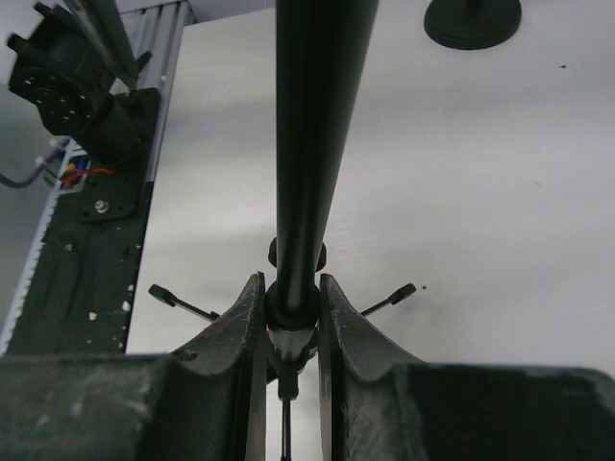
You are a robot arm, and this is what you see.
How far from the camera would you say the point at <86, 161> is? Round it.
It's roughly 45 centimetres from the lens.
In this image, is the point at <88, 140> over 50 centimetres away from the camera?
No
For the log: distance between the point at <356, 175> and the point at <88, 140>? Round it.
approx 28 centimetres
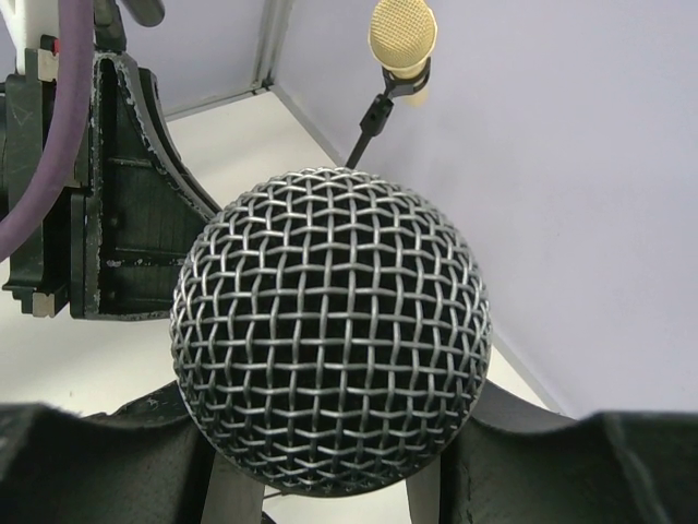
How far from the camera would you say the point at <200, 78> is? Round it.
It's roughly 71 centimetres from the lens.
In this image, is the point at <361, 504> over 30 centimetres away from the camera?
Yes
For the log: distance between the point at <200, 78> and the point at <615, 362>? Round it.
approx 76 centimetres
